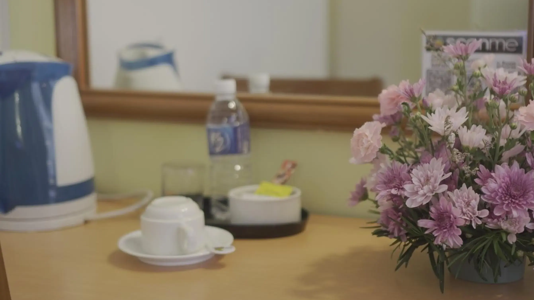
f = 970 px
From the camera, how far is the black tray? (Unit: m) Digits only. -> 1.38
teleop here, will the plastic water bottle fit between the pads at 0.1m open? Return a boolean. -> true
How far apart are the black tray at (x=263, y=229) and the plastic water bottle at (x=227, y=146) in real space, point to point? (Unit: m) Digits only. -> 0.16
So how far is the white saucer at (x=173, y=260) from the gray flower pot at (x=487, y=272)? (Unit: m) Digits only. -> 0.41
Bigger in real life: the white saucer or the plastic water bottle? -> plastic water bottle
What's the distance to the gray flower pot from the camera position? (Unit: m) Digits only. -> 1.19
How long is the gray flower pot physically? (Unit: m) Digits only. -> 0.09
